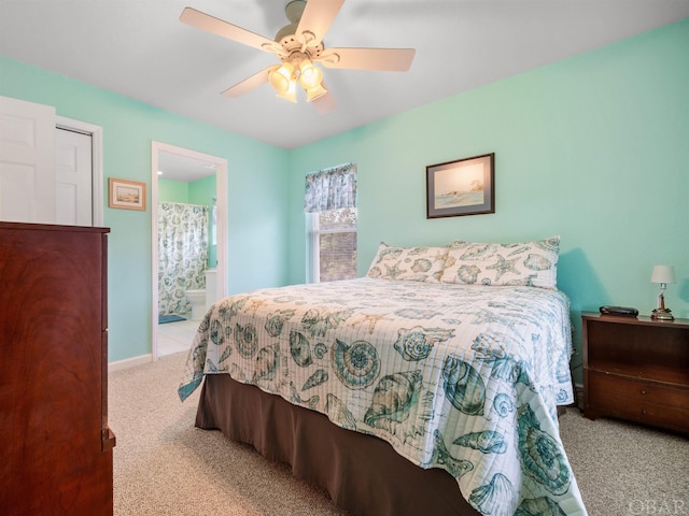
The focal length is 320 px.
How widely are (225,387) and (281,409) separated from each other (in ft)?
1.48

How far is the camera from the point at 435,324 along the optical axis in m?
1.08

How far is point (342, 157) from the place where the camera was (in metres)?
3.77

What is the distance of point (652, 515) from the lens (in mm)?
1183

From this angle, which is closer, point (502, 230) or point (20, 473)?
point (20, 473)

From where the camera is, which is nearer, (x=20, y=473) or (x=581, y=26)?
(x=20, y=473)

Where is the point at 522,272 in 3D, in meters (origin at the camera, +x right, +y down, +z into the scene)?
(1.21, 0.10, 2.14)

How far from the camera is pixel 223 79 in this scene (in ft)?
8.57

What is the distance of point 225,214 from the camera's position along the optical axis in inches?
145

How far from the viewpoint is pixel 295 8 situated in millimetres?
1726

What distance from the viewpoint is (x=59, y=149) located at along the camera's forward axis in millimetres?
2527

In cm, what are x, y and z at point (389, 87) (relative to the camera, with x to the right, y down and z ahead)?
(39, -149, 276)

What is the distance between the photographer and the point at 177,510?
123cm

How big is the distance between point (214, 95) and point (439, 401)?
3084mm

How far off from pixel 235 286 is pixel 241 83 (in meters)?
2.34

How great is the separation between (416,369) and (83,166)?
10.4 ft

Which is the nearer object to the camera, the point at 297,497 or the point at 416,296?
the point at 297,497

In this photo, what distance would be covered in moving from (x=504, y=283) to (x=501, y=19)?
167 cm

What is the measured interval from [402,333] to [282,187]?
12.0 feet

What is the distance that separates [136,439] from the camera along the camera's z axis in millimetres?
1720

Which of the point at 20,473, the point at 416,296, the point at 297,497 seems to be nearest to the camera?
the point at 20,473

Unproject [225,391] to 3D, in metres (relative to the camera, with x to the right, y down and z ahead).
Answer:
(-0.65, 0.74, 1.73)

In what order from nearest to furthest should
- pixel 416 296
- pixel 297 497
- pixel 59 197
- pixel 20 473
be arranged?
pixel 20 473 < pixel 297 497 < pixel 416 296 < pixel 59 197
